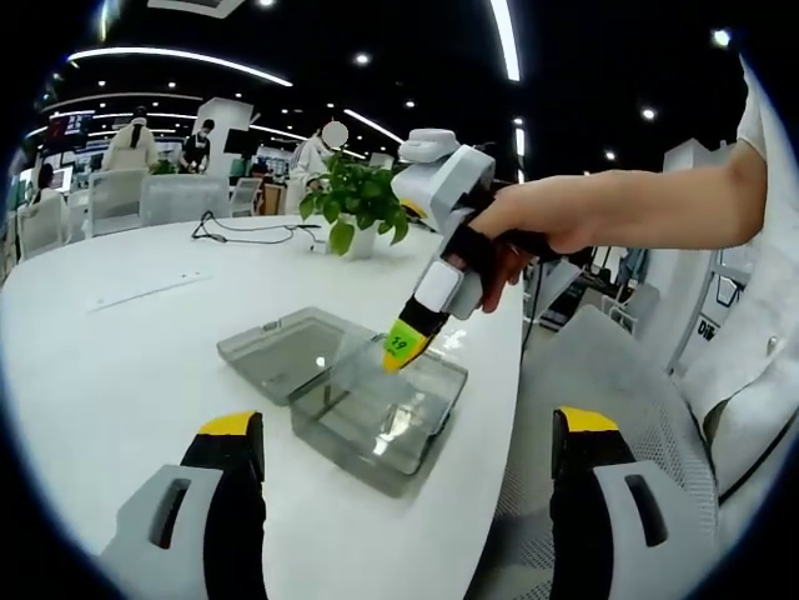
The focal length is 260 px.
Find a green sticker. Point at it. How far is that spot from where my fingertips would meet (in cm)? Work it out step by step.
Where the fingertips would meet: at (412, 422), depth ≈ 11.6 cm
Green sticker: at (403, 340), depth ≈ 18.6 cm
Forward = object depth − fingertip depth = 18.6 − 11.6 = 7.0 cm
Right of the fingertips ≈ -0.4 cm
Down from the fingertips ≈ -2.9 cm
Distance = √(forward² + right² + down²) = √(7.0² + (-0.4)² + (-2.9)²) = 7.6 cm
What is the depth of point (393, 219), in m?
0.702
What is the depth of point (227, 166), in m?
3.571
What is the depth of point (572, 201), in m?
0.145
